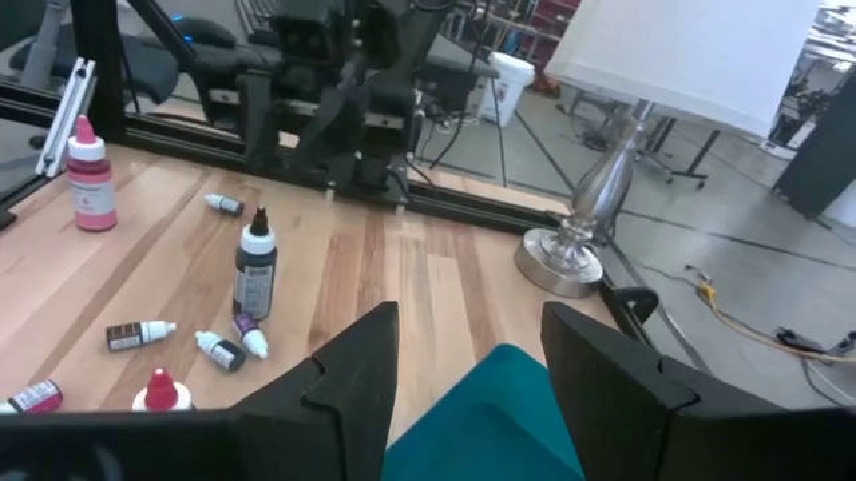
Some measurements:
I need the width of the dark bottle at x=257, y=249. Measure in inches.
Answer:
1.3
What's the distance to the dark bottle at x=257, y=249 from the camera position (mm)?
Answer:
372
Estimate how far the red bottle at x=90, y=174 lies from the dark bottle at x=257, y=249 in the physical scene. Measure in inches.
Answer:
7.8
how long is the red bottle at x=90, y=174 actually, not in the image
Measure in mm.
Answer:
115
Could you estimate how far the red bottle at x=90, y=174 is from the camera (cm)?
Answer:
41.6
